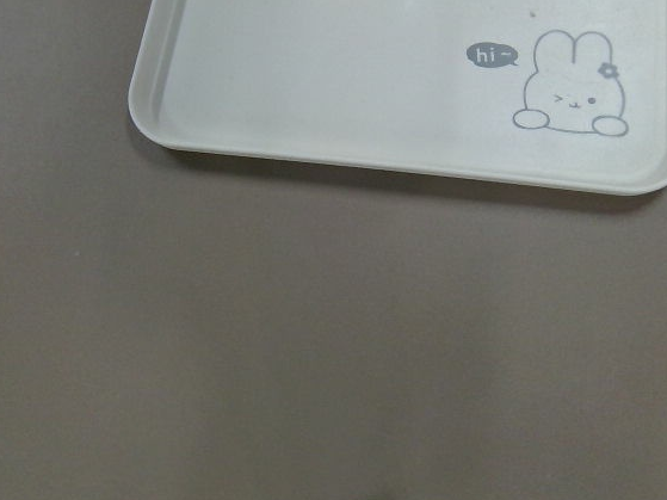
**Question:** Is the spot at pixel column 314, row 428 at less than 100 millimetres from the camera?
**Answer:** no

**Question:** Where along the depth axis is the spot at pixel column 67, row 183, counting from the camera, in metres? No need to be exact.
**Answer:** 0.32 metres

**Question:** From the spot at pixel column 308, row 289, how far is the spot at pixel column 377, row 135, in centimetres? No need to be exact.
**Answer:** 9 centimetres

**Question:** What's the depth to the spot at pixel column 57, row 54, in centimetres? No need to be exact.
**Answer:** 34 centimetres

